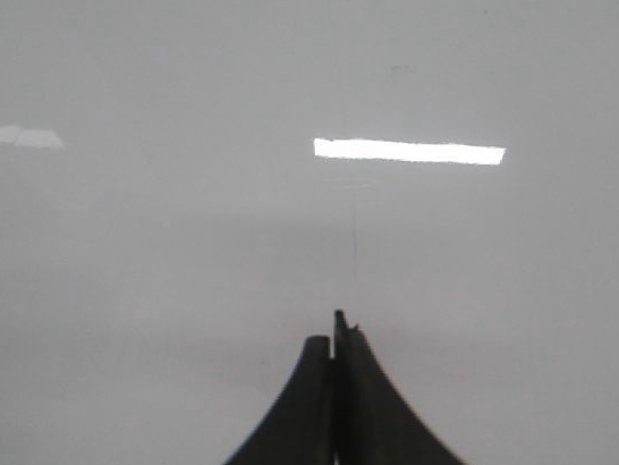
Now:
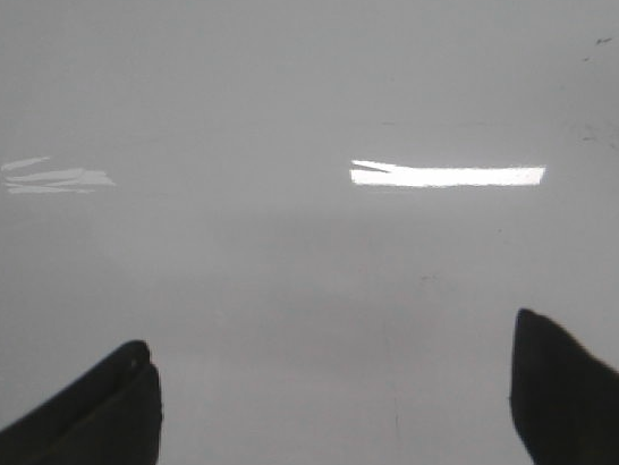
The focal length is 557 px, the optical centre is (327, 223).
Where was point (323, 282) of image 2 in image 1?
[275, 72]
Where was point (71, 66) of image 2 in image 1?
out of view
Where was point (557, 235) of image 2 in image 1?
[549, 20]
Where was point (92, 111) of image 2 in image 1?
out of view
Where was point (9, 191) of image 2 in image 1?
out of view
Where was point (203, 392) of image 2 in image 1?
[125, 201]
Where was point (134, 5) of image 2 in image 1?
out of view
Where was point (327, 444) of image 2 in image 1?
[272, 260]
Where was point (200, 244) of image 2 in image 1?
[125, 22]
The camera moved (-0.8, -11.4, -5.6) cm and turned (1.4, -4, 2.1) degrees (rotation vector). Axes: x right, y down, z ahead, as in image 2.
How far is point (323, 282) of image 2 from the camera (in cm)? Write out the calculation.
Same point in image 1: (275, 72)
Lens distortion: small
Corrected for the turn = (275, 72) rotated by (-1.4, 4, -2.1) degrees = (309, 88)
Disparity in y = 88 - 282 = -194 px
Pixels from centre = 88 - 223 = -135 px
Depth = (focal length · move down - pixels from centre · move ahead) / disparity = (557 · (-11.4) - (-135) · (-5.6)) / (-194) = (-6349.8 - 756) / (-194) = -7105.8 / (-194) = 36.6 cm
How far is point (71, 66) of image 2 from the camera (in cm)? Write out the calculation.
Same point in image 1: out of view, so can't triangulate
Depth by eye ≈ 39.0 cm
